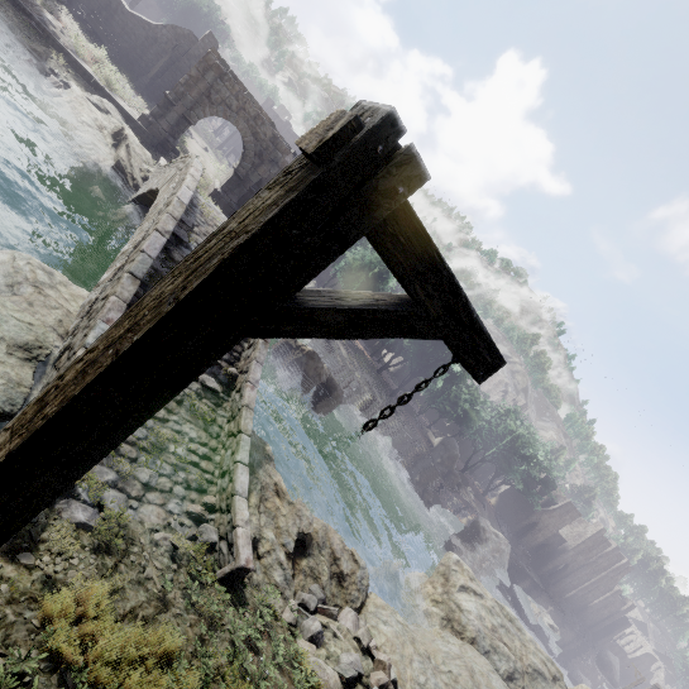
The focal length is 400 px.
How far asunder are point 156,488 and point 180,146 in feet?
90.1

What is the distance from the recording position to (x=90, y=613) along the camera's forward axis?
4.63 m

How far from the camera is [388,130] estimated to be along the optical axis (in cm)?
124

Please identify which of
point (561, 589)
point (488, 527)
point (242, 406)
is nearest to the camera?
point (242, 406)

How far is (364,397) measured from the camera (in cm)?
3589

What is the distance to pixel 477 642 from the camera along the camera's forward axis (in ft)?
50.5

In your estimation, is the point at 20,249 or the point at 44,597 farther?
the point at 20,249

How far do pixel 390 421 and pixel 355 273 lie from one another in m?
14.6

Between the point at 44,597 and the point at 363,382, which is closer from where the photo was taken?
the point at 44,597

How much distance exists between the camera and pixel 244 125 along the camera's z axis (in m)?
23.9

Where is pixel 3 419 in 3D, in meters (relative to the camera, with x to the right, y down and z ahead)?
(-5.14, 1.11, 5.84)

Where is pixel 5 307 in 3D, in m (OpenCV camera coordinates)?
(-6.12, -0.67, 6.90)

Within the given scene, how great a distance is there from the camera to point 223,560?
731 cm

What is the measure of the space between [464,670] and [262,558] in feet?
25.1

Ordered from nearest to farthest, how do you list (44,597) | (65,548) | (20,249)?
(44,597)
(65,548)
(20,249)

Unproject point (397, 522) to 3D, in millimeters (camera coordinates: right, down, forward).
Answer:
(3146, 10870, 25780)

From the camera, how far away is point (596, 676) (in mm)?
62374

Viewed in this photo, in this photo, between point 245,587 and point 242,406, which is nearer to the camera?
point 245,587

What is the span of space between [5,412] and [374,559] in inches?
680

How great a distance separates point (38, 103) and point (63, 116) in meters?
0.96

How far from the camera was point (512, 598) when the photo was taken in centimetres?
4455

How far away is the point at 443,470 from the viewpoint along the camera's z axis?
156 feet

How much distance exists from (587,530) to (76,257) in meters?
79.8
